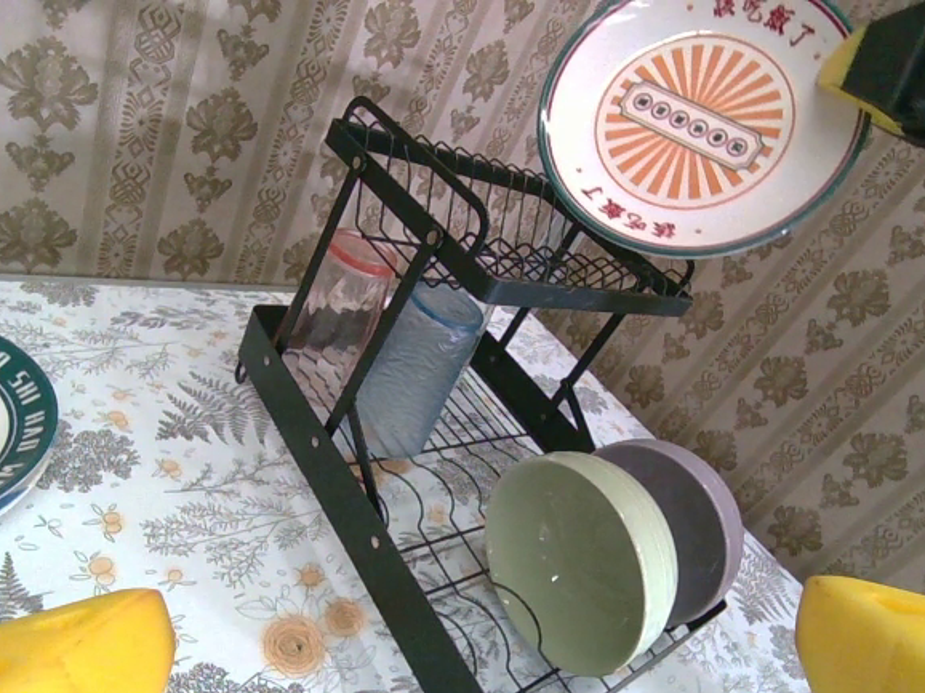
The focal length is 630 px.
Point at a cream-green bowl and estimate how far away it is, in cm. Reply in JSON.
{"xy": [581, 551], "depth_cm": 47.0}
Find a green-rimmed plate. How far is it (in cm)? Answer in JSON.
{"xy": [2, 392], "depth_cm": 41.5}
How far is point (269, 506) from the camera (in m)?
0.47
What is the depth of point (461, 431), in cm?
66.5
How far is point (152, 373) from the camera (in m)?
0.52
